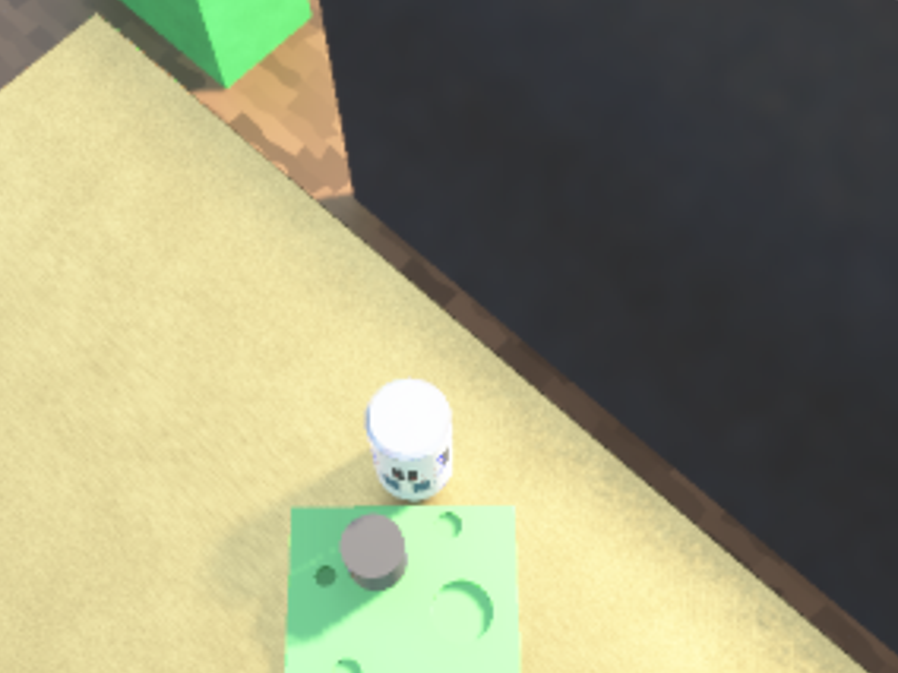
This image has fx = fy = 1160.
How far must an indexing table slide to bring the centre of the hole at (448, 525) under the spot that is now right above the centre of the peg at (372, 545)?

0.07 metres

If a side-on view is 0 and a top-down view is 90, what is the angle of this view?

66°

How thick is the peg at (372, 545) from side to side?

0.05 metres

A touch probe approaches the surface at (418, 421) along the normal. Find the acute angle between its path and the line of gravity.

0°

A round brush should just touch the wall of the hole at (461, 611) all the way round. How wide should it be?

0.05 metres

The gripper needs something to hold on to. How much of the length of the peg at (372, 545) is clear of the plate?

0.05 metres

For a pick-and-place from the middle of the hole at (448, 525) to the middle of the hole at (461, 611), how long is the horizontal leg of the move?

0.07 metres

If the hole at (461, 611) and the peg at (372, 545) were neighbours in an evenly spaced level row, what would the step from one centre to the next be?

0.08 metres

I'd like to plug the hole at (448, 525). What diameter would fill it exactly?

0.02 metres

